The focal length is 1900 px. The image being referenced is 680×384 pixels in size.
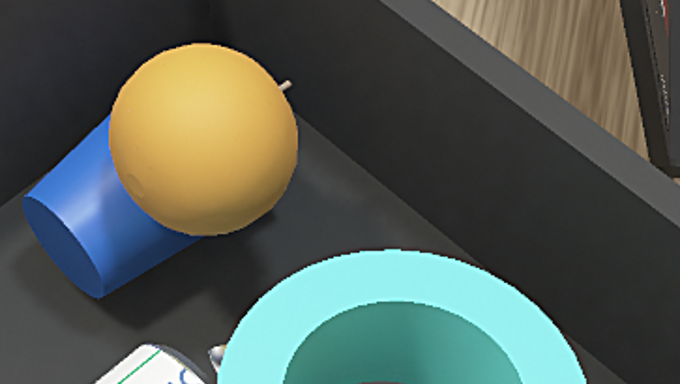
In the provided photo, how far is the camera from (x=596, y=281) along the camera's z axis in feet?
2.28

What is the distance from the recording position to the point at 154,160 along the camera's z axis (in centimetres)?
65.9

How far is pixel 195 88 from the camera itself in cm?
65.8

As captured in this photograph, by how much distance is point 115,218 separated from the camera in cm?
71.2

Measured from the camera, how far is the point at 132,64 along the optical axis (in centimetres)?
79.1

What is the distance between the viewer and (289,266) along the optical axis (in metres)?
0.76
